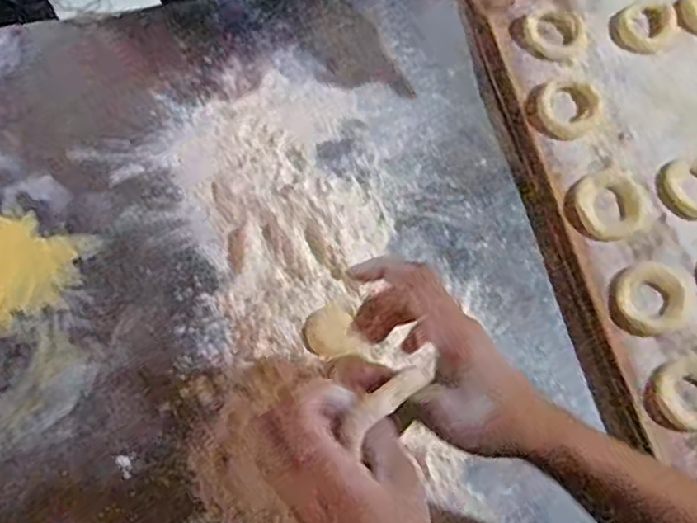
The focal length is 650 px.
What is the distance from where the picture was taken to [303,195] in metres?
0.571

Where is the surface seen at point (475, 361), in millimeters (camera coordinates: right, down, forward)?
(76, 60, 384)

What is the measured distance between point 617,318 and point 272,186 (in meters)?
0.319

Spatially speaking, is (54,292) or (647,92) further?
(647,92)

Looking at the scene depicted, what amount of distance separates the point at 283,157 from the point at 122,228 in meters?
0.155

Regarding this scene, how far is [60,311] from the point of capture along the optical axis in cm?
55.3

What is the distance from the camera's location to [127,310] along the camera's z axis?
55.7cm

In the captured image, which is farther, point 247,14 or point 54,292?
point 247,14

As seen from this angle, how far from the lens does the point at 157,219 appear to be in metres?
0.588

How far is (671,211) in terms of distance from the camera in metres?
0.573

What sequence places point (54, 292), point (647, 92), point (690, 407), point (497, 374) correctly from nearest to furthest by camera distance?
point (497, 374), point (690, 407), point (54, 292), point (647, 92)

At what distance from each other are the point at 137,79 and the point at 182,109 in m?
0.054

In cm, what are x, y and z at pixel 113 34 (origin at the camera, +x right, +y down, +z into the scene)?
(-22.5, -21.8, 64.3)

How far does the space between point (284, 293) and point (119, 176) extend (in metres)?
0.191

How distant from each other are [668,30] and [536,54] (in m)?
0.138

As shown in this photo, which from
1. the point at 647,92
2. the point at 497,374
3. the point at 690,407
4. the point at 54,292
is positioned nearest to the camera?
the point at 497,374

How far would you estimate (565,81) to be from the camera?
0.619 m

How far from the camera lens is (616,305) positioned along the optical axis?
21.10 inches

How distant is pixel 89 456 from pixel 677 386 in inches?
18.41

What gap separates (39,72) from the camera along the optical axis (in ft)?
2.070

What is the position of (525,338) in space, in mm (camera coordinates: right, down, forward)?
(153, 67, 555)

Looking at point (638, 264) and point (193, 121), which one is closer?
point (638, 264)

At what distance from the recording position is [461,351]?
383 mm
